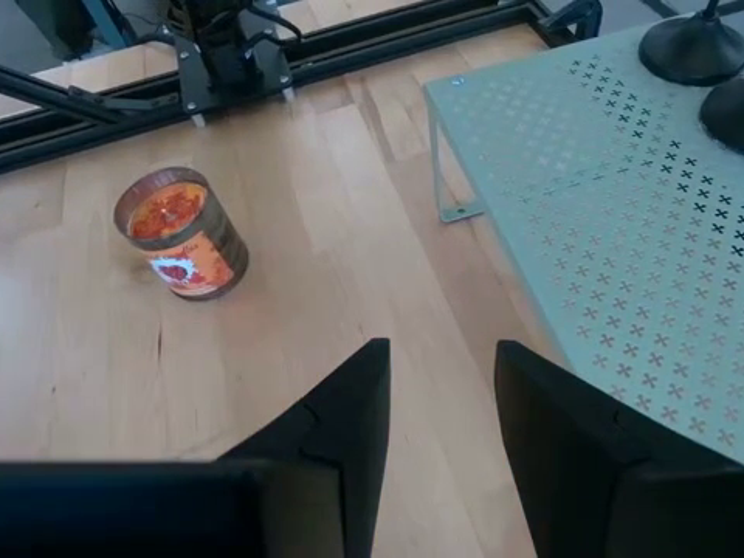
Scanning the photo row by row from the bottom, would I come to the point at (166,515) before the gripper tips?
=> yes
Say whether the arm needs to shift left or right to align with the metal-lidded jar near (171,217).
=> left
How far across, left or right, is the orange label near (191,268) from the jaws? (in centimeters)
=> 17.9 cm to the left
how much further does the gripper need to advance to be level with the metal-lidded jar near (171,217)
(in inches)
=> 11.0 in
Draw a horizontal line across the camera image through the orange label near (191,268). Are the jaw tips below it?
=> yes
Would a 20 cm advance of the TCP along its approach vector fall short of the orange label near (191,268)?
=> yes
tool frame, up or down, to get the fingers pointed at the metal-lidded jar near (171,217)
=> down
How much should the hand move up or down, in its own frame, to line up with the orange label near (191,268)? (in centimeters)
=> 8.0 cm down
